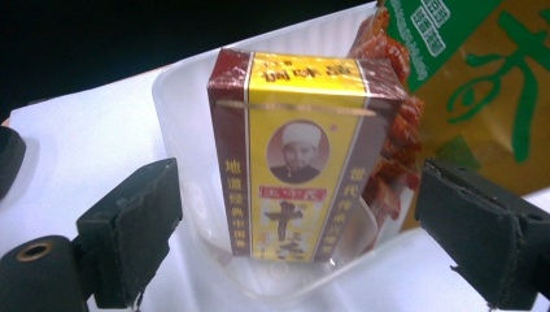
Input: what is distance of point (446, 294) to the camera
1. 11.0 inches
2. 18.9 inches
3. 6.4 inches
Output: 3
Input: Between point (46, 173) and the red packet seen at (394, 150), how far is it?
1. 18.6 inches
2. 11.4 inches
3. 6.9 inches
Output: 2
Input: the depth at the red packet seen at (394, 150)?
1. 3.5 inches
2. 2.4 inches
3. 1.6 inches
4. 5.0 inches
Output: 4
